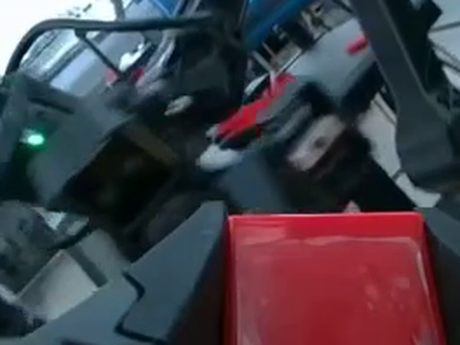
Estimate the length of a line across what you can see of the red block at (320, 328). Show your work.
Actual span ≈ 3.3 cm
Edges: (225, 328), (441, 328)
Span in the image = 441 − 225 = 216 px
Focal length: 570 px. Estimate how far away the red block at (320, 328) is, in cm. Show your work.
Distance from the camera = focal length × actual span / span in the image = 570 × 3.3 / 216 = 8.7 cm
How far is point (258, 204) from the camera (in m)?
0.243
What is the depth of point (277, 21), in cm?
106.2
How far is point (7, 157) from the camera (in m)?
0.295
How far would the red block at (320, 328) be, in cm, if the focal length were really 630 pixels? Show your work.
Distance from the camera = focal length × actual span / span in the image = 630 × 3.3 / 216 = 9.6 cm
